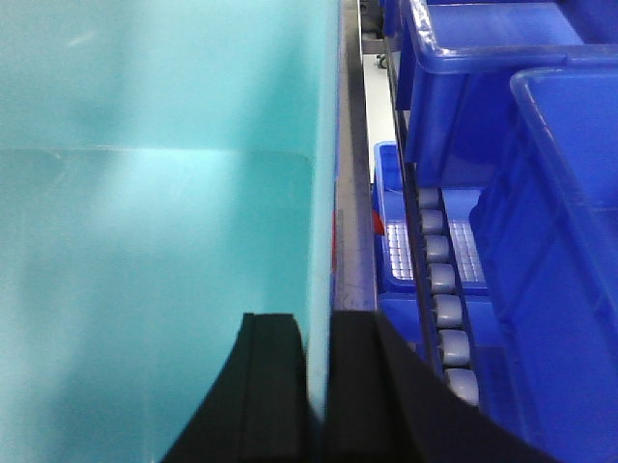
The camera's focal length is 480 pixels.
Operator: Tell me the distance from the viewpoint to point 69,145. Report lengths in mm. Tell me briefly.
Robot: It's roughly 236 mm from the lens.
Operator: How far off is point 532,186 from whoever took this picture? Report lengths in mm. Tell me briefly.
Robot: Somewhere near 355 mm.
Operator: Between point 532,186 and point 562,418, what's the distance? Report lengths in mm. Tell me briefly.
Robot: Somewhere around 159 mm.
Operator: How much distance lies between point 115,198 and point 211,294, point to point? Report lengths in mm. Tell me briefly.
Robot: Straight line: 63 mm.
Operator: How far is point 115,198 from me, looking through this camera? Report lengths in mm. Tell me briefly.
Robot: About 222 mm from the camera.
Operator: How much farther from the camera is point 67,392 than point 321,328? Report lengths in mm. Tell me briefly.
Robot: Roughly 117 mm farther from the camera.
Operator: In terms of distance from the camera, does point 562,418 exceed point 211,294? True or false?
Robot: True.
